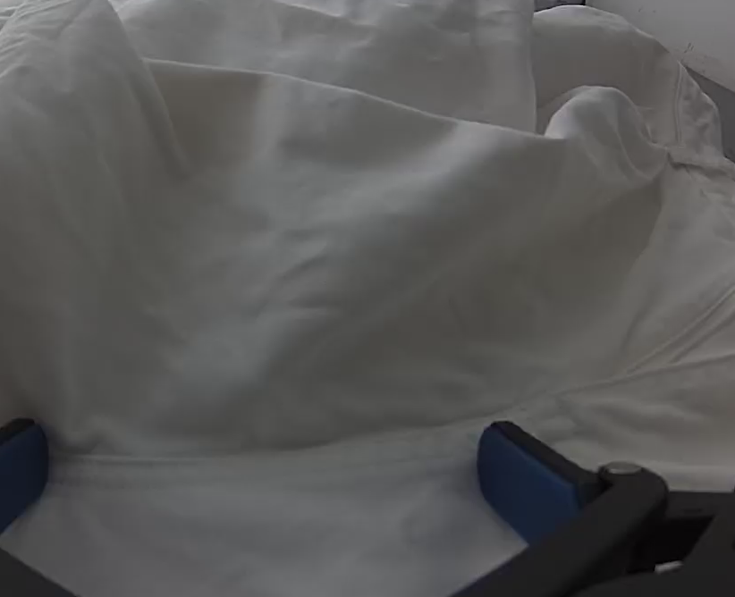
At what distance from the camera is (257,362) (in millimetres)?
125

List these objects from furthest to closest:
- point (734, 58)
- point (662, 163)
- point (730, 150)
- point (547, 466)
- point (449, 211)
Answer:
point (734, 58), point (730, 150), point (662, 163), point (449, 211), point (547, 466)

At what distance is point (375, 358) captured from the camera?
0.447 feet

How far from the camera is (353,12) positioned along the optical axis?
18.6 cm

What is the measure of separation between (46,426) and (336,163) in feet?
0.286

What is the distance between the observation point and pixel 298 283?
0.442 feet

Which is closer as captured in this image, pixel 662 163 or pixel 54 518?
pixel 54 518

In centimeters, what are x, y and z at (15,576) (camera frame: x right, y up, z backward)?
(-3.6, -3.0, -5.9)

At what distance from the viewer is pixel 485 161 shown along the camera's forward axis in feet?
0.511

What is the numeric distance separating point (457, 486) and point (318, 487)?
0.027m

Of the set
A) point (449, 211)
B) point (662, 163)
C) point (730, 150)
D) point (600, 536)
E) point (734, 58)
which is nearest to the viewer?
point (600, 536)

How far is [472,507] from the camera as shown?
12.3 cm

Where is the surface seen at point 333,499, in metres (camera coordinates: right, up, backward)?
(-0.006, -0.037, -0.120)

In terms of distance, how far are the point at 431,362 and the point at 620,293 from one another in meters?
0.061

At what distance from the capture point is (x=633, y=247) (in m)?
0.180

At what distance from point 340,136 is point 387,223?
0.029 m

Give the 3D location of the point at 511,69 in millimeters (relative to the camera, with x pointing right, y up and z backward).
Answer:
(48, 73, -204)

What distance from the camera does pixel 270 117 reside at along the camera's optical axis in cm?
15.9

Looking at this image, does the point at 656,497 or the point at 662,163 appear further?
the point at 662,163

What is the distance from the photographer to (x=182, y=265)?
0.137 meters

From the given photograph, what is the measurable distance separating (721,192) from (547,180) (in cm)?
10.2

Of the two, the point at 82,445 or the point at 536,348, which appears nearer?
the point at 82,445

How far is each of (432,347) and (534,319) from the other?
0.096 ft
